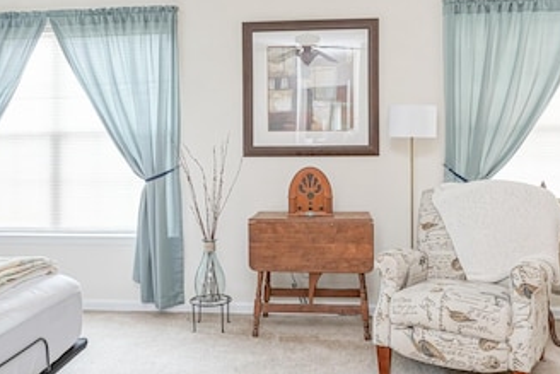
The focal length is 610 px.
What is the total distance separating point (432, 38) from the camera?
13.2 ft

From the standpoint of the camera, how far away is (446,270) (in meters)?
3.33

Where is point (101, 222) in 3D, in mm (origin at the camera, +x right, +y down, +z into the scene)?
(-1266, 252, 4243)

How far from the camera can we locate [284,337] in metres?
3.62

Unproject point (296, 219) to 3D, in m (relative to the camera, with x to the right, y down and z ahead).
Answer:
(0.09, 0.18, 3.61)

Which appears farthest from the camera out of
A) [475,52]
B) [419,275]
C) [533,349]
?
[475,52]

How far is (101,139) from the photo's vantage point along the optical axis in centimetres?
421

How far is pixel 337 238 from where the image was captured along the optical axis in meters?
3.55

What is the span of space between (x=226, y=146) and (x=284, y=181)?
1.52 ft

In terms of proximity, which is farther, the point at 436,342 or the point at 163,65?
the point at 163,65

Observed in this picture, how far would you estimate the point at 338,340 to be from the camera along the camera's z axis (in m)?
3.58

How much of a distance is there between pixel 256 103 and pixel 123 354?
5.88 ft

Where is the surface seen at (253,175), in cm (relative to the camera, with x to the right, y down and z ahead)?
(-19, -8, 413)

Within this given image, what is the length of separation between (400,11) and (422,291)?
1.98 m

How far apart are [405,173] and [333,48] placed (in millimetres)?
942

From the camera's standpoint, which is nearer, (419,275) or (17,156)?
(419,275)

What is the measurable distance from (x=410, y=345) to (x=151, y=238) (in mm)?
1905

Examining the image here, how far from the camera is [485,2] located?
3922 millimetres

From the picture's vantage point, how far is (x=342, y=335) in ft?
12.1

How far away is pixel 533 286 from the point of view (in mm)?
2720

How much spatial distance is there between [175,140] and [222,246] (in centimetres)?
79

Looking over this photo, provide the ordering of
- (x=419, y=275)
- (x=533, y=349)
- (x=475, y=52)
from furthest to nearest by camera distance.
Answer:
1. (x=475, y=52)
2. (x=419, y=275)
3. (x=533, y=349)

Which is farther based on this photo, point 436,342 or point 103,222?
point 103,222
